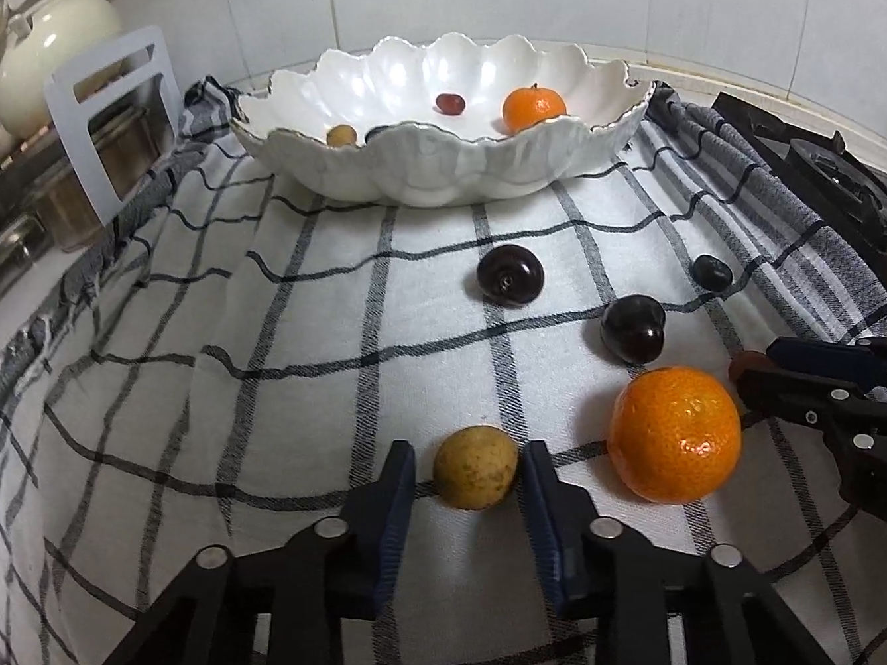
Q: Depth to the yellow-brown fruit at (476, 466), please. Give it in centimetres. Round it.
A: I'd say 11 centimetres.
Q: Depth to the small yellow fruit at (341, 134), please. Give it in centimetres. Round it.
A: I'd say 26 centimetres.
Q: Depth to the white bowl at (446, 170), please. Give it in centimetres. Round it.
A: I'd say 17 centimetres.
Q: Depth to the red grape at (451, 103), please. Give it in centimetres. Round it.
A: I'd say 30 centimetres.
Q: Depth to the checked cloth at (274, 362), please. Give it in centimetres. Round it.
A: I'd say 16 centimetres.
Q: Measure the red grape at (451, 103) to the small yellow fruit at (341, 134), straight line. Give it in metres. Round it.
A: Roughly 0.10 metres.
